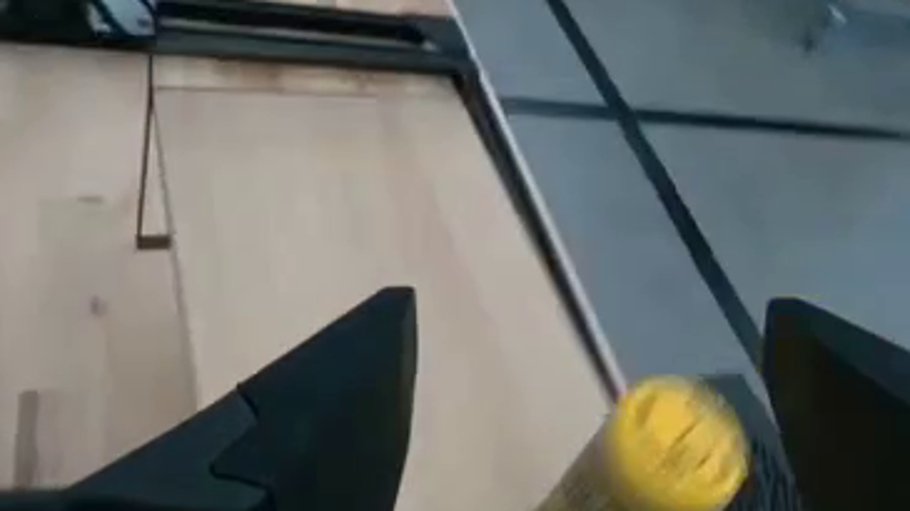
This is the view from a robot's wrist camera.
Prompt: In terms of horizontal position, is the yellow-lidded jar to the right of the gripper? Yes or no?
Response: Yes

Prompt: gripper left of the yellow lid? Yes or no?
Response: Yes

